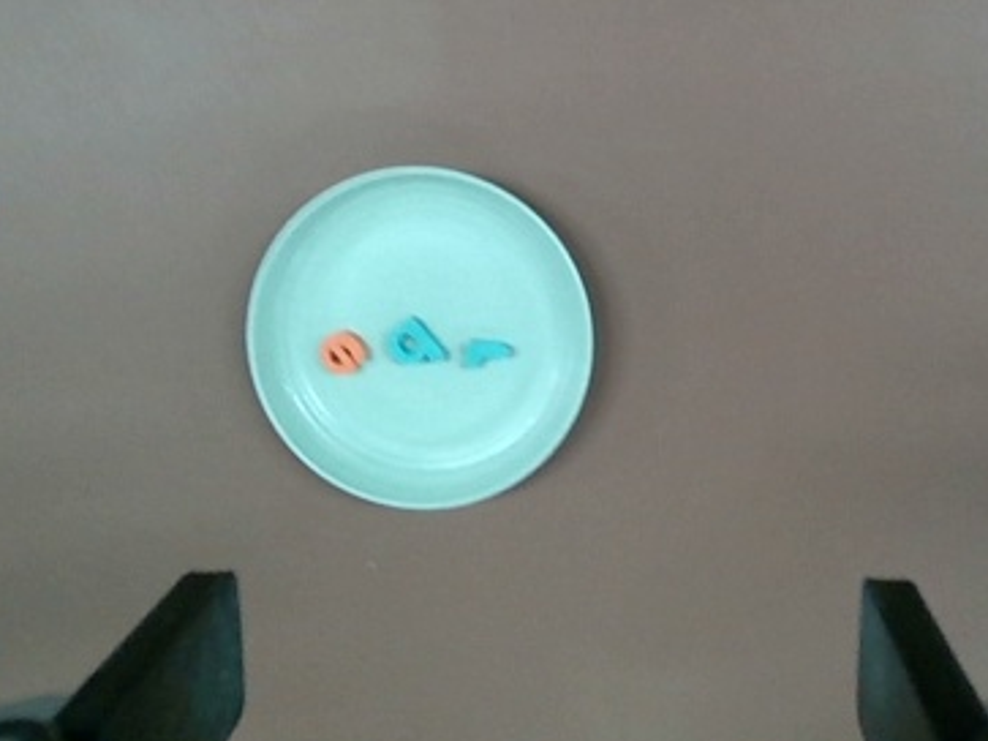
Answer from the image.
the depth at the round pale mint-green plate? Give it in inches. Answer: The scene depth at the round pale mint-green plate is 24.4 in.
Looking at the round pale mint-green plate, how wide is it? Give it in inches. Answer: From the image, the width of the round pale mint-green plate is estimated at 7.8 in.
